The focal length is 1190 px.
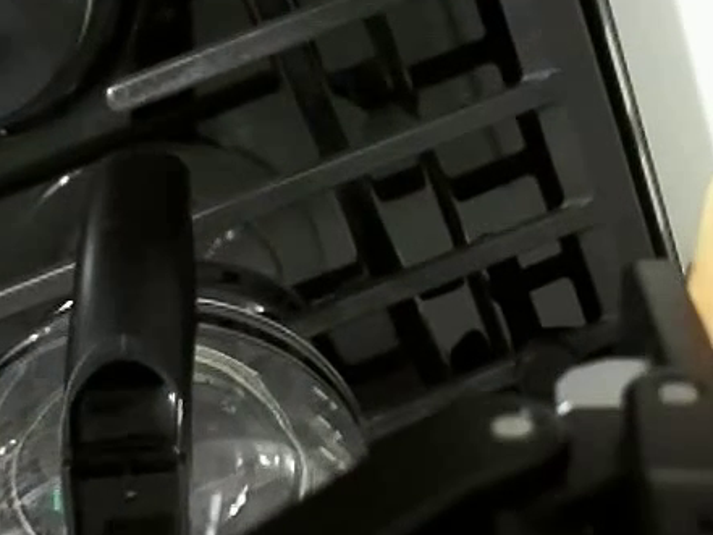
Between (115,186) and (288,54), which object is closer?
(115,186)

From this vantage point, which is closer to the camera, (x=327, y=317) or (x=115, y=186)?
(x=115, y=186)

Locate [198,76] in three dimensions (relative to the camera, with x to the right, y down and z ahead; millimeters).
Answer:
(-50, -61, 380)

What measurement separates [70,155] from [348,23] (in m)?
0.118

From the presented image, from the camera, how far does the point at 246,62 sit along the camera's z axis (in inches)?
14.98

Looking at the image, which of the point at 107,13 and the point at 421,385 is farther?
the point at 421,385

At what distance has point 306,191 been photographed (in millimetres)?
402

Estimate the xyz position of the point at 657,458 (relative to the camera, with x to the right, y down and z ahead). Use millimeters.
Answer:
(29, 18, 111)

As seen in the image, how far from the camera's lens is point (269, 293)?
1.422 ft

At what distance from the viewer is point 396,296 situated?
1.394ft

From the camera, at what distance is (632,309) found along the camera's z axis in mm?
152

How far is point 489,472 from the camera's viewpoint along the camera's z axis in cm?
11.3

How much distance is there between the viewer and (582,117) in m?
0.405

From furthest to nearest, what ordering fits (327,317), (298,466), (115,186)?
(327,317) → (298,466) → (115,186)

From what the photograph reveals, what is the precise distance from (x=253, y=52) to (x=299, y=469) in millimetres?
136

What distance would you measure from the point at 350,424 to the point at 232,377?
49 mm

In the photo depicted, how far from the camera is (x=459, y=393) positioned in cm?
44.8

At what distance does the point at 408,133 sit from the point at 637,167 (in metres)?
0.096

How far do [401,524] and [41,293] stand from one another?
323 mm

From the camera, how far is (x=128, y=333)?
294 mm

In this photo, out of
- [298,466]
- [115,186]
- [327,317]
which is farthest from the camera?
[327,317]

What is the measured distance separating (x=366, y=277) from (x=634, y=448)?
0.323m

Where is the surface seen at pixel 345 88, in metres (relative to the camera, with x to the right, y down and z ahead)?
(-0.004, -0.064, 0.423)
